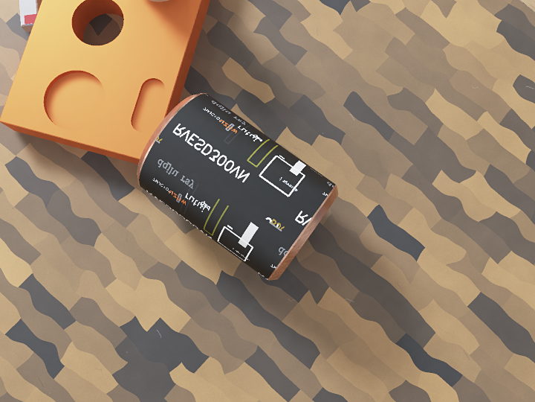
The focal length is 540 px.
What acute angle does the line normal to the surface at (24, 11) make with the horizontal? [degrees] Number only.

89

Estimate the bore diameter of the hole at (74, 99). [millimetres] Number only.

43

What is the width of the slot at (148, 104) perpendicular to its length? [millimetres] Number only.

17

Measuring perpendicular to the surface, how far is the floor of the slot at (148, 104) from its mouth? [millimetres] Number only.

3

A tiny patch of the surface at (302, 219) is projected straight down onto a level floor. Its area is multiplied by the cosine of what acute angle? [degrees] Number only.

2

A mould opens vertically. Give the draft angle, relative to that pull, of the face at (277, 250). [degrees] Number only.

57

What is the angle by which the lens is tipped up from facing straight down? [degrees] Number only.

8

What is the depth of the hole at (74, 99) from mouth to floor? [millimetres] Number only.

4

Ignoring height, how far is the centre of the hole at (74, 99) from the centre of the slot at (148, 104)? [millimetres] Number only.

50

